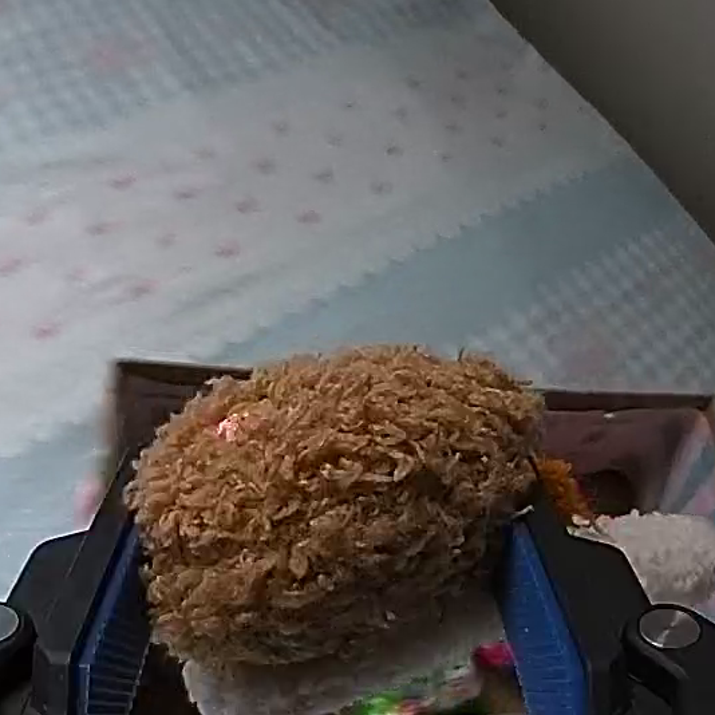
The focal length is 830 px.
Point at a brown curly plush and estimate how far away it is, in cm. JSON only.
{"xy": [312, 509], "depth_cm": 8.2}
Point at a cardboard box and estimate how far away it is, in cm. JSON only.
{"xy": [639, 449], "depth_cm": 45.5}
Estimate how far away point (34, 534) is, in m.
0.385
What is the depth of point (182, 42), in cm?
59.5
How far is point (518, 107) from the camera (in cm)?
66.3
